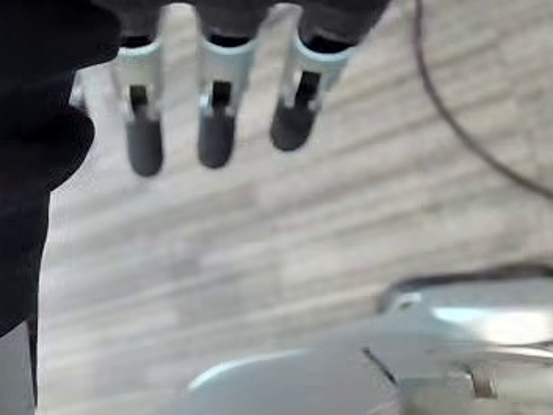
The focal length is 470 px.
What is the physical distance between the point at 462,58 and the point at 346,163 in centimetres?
15.9

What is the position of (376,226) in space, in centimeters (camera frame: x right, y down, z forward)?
(11.1, 2.2, 55.3)

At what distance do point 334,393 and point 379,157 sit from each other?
1.496ft

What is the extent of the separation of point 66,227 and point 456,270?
51.7 cm

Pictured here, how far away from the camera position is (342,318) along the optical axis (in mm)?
555

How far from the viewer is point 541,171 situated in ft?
1.70

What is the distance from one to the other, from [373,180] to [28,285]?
0.51 meters

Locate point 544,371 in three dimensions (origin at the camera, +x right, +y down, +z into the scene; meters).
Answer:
(0.116, 0.073, 0.221)

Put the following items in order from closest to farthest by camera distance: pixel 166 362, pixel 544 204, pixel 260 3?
pixel 260 3
pixel 544 204
pixel 166 362

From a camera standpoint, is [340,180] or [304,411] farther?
[340,180]

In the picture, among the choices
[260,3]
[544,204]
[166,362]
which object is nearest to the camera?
[260,3]

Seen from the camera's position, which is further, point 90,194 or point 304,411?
point 90,194

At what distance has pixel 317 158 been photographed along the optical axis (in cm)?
57.7

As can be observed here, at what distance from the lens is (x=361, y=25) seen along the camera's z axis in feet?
0.41

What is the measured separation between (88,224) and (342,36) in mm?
597

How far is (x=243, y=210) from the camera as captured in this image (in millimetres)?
596

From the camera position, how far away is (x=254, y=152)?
1.959ft

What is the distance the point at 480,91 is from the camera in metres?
0.54

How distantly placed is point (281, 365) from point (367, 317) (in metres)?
0.41

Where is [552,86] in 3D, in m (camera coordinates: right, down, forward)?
(0.272, -0.120, 0.522)

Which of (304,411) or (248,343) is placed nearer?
(304,411)

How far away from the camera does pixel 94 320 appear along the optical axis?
64.0 centimetres

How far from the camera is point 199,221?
61.0 centimetres
